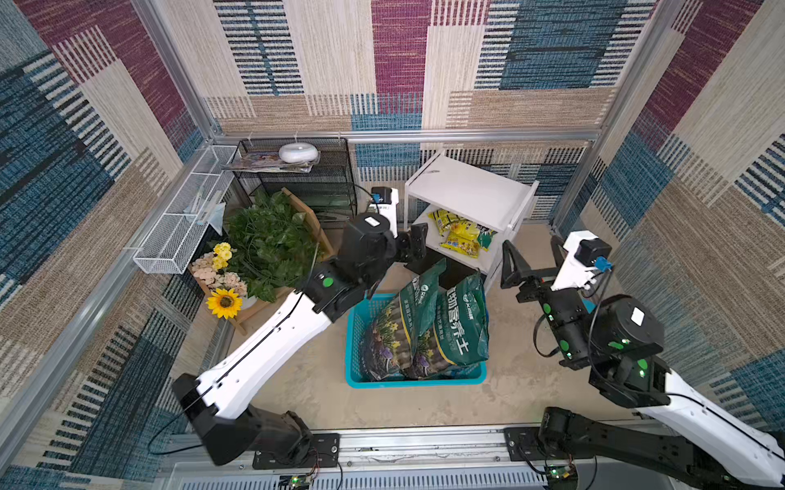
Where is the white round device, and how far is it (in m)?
(292, 152), 0.905 m
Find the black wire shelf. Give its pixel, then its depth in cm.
(318, 171), 86.0 cm
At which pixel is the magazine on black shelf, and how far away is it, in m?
(268, 162), 0.906 m
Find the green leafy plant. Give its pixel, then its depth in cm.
(270, 241), 85.8 cm
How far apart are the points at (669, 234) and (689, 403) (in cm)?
49.7
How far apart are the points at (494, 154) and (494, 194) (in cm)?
29.6
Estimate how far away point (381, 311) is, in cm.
85.7
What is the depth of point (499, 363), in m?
0.881
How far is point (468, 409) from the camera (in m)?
0.813
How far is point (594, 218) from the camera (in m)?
1.038
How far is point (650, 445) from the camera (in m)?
0.543
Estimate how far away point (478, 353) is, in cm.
63.2
